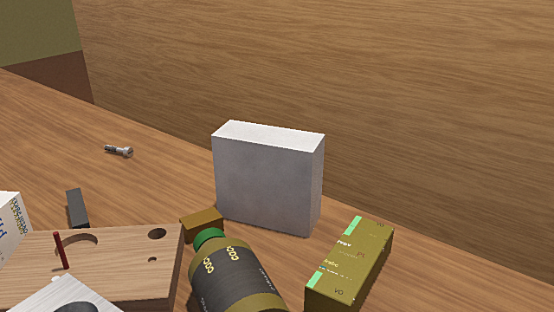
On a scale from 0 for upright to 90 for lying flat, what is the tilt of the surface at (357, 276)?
90 deg
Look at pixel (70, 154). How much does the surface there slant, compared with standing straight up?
90 deg
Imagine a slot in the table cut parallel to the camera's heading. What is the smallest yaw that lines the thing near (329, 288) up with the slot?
31 deg
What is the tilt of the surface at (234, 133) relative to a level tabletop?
0 deg
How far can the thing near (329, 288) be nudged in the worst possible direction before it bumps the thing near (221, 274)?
24 millimeters
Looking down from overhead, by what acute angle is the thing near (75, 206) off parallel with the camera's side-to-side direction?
61 deg
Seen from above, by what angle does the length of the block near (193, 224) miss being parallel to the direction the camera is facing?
58 deg
